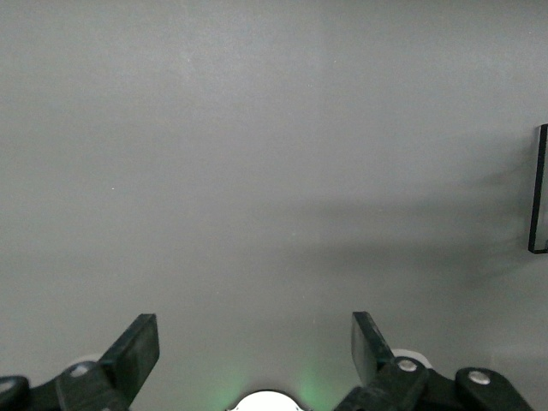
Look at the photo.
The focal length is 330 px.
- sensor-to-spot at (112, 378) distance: 113 mm
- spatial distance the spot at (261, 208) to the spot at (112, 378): 471 mm
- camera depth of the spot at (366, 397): 84 mm
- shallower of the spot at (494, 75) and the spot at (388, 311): the spot at (494, 75)
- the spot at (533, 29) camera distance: 498 mm
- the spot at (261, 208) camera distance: 580 mm
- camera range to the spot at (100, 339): 659 mm
